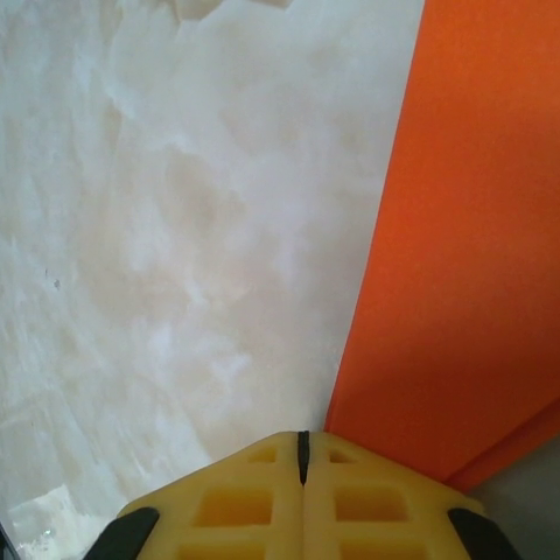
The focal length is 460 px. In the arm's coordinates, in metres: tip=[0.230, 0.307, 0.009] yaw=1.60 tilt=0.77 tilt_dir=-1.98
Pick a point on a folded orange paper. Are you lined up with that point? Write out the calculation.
Folded orange paper: at (513, 233)
Going straight down, the gripper lands at: (316, 452)
Offset right in the picture ≈ 0.037 m
Offset up in the picture ≈ 0.046 m
Picture right, in the arm's axes = (cos(yaw), sin(yaw)) = (cos(1.60), sin(1.60)) = (-0.029, 1.000)
Picture up, in the arm's axes = (-sin(yaw), cos(yaw)) = (-1.000, -0.029)
Move = offset right × picture right + offset up × picture up = 0.037 × (-0.029, 1.000) + 0.046 × (-1.000, -0.029) = (-0.047, 0.036) m
Target = tip + move = (0.230, 0.307) + (-0.047, 0.036) = (0.183, 0.343) m
Length of the move = √((-0.047)² + 0.036²) = 0.059 m
Lined up (within 0.02 m)? 0.059 ≥ 0.02, so no
